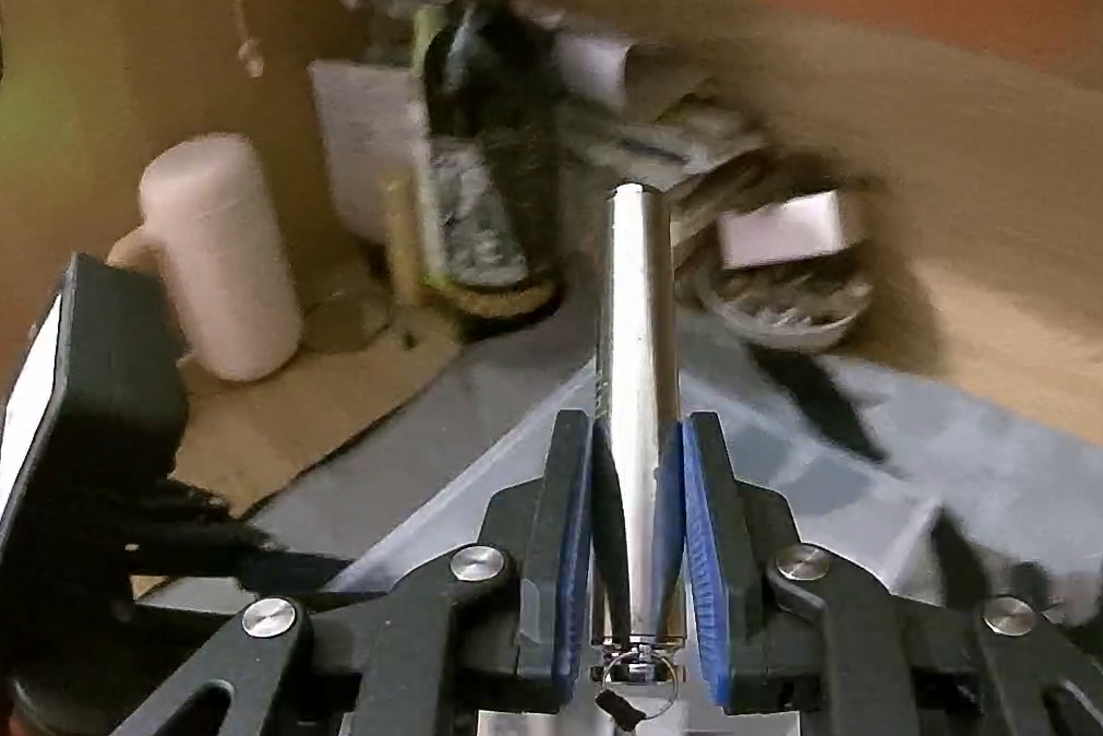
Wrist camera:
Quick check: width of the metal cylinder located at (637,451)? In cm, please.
1.4 centimeters
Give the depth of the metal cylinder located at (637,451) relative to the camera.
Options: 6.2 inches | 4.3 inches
4.3 inches
